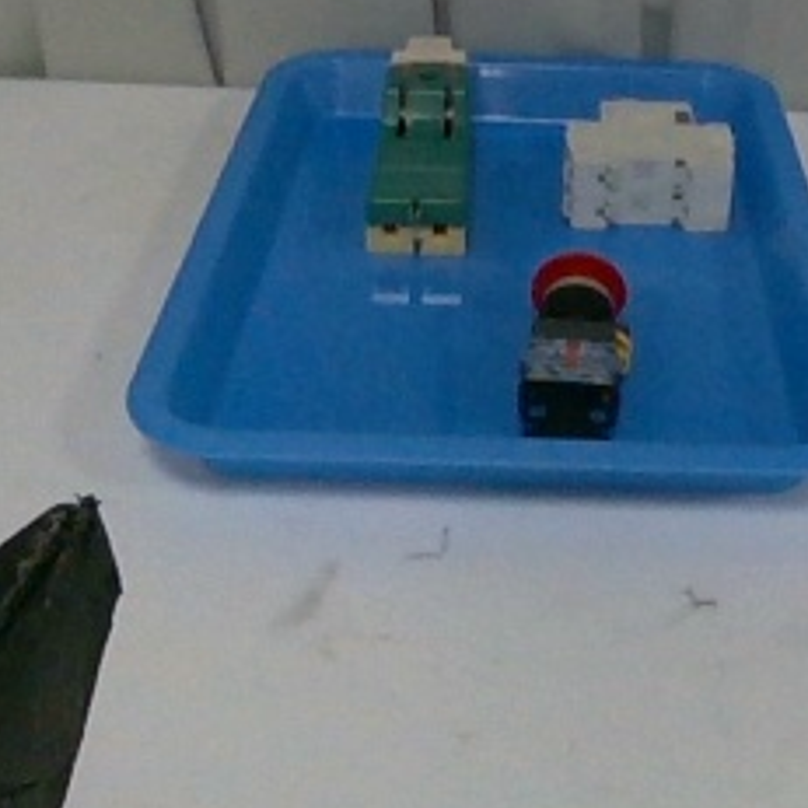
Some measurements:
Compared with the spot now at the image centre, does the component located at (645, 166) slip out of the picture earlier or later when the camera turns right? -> Later
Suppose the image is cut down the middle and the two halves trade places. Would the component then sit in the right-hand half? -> No
